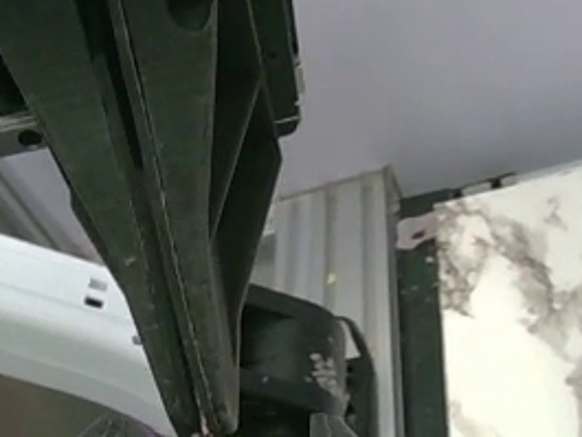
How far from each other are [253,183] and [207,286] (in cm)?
4.8

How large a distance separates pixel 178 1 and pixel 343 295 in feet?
1.557

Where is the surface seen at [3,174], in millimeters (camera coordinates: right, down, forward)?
(-234, -35, 699)

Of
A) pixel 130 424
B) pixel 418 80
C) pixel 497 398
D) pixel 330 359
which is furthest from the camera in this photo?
pixel 418 80

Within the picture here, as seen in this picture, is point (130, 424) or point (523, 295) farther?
point (130, 424)

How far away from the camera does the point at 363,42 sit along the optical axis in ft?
2.059

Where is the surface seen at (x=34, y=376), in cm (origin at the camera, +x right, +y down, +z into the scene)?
(-11.8, 7.2, 38.6)

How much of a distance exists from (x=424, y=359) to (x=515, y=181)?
167 millimetres

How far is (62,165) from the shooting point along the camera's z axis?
0.525 ft

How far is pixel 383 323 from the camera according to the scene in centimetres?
58.4

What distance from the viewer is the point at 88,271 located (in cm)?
39.7

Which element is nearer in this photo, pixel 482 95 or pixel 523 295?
pixel 523 295

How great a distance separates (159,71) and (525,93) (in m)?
0.528

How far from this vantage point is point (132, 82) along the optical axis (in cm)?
15.7

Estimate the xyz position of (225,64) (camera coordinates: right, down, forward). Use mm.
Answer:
(-14, -33, 191)

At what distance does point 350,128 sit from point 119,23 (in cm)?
52.8

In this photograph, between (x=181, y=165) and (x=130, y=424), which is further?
(x=130, y=424)

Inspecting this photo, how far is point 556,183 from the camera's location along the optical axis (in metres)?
0.621

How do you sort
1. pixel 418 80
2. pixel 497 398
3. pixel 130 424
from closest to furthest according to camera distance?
pixel 497 398 < pixel 130 424 < pixel 418 80

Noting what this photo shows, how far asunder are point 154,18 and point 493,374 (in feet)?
1.358

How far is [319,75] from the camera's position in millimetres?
648

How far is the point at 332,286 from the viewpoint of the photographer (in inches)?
24.86

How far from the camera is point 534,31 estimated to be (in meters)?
0.613
